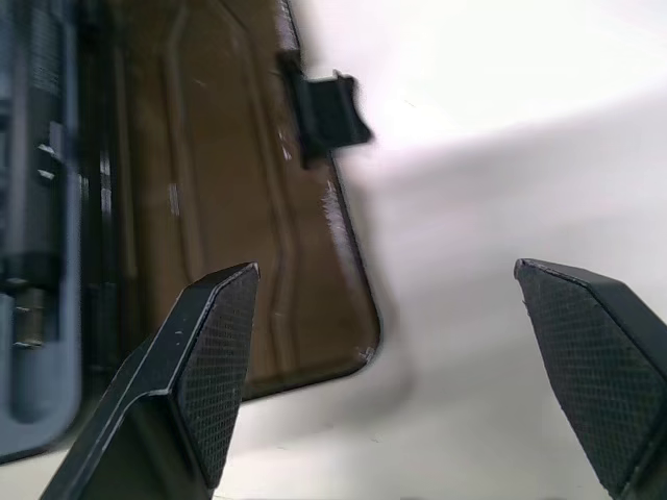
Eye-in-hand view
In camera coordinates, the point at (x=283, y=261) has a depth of 14.3 centimeters.
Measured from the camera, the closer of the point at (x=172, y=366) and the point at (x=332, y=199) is the point at (x=172, y=366).
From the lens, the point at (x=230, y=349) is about 8.0 centimeters away.
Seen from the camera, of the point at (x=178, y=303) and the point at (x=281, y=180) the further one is the point at (x=281, y=180).
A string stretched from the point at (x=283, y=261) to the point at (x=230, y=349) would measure 6.5 centimeters.
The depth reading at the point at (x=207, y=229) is 14.9 centimeters.
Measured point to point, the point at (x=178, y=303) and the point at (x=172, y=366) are 1.5 centimeters apart.
